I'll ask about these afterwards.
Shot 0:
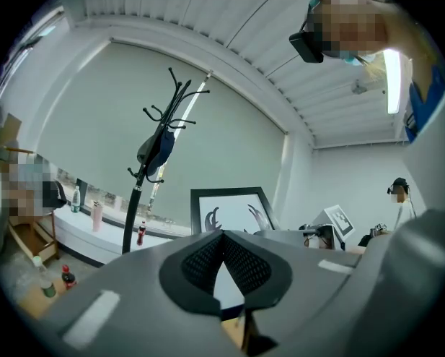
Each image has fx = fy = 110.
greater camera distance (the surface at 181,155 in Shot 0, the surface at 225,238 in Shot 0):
The surface at 181,155 in Shot 0
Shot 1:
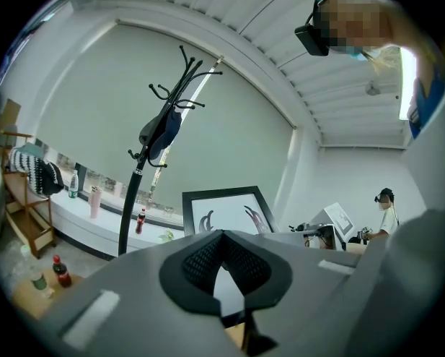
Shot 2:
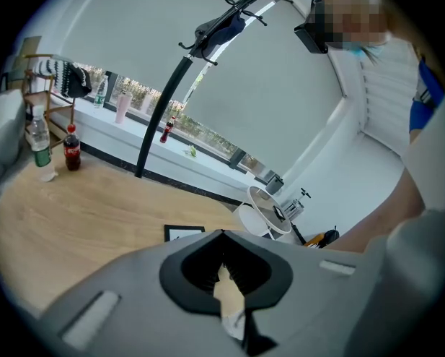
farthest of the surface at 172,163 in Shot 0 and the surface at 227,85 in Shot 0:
The surface at 227,85 in Shot 0
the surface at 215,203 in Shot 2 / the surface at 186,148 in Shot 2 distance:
0.8 metres
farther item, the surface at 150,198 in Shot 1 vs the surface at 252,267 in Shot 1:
The surface at 150,198 in Shot 1
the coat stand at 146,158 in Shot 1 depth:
0.5 metres
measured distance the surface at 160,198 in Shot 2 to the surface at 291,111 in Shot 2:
1.6 metres
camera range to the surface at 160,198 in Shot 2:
0.4 metres
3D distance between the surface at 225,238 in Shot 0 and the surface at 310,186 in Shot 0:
3.3 metres
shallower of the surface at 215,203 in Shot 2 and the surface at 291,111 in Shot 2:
The surface at 215,203 in Shot 2
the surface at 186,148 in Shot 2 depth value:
1.1 metres
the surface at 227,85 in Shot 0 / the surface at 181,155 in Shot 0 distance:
1.4 metres
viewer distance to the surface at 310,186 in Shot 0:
2.4 metres
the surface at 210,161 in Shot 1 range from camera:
1.2 metres
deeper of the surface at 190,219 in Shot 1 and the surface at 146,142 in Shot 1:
The surface at 146,142 in Shot 1
